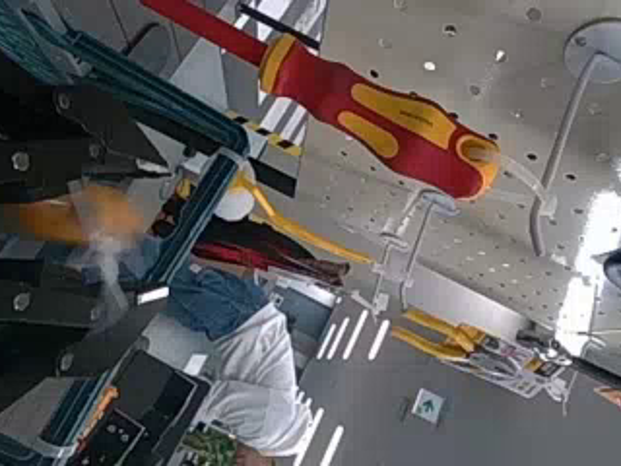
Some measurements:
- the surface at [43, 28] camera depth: 9 inches
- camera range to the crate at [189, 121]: 10 inches
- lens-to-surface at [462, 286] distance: 22 inches
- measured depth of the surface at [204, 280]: 68 inches
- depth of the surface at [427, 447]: 118 inches
